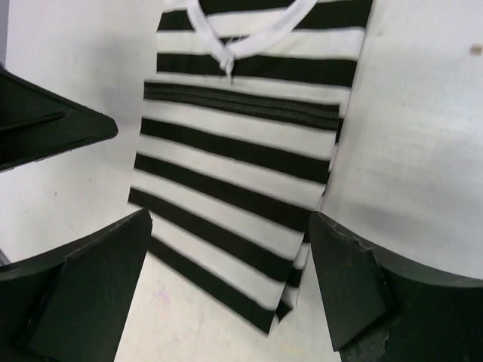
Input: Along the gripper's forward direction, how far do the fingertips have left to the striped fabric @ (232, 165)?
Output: Approximately 4.1 inches.
